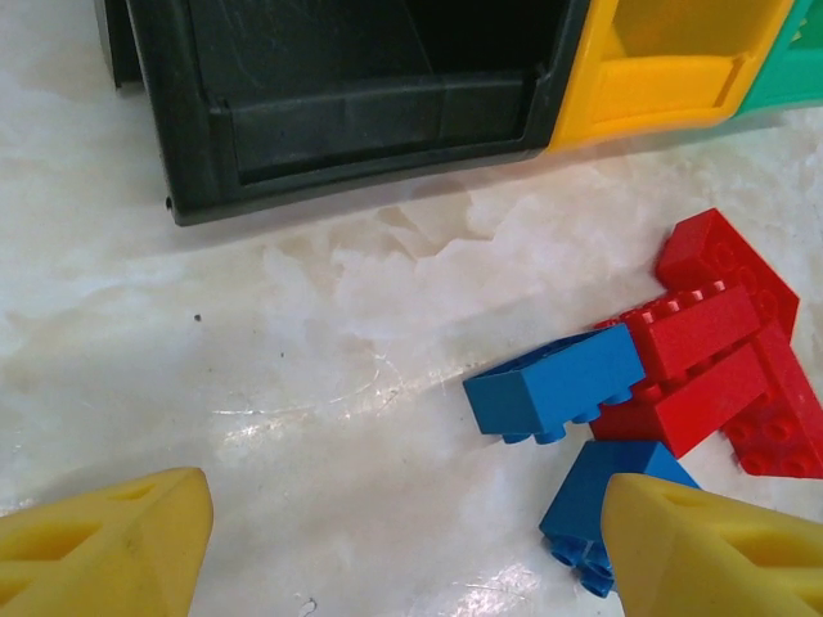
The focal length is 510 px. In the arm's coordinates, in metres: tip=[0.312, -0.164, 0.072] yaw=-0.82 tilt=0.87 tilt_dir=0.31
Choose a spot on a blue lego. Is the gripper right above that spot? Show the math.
Blue lego: pixel (556, 384)
Going straight down, the gripper lands at: (315, 488)
Gap right in the picture ≈ 0.061 m
Gap up in the picture ≈ 0.029 m
Picture right, in the arm's axes = (cos(yaw), sin(yaw)) = (cos(-0.82), sin(-0.82)) = (0.682, -0.731)
Picture up, in the arm's axes = (-sin(yaw), cos(yaw)) = (0.731, 0.682)
Move = gap right * picture right + gap up * picture up = 0.061 * (0.682, -0.731) + 0.029 * (0.731, 0.682) = (0.063, -0.025) m
Target = tip + move = (0.312, -0.164) + (0.063, -0.025) = (0.375, -0.189) m
Length of the move = sqrt(0.063^2 + (-0.025)^2) = 0.068 m
Lined up (within 0.02 m)? 0.068 >= 0.02, so no
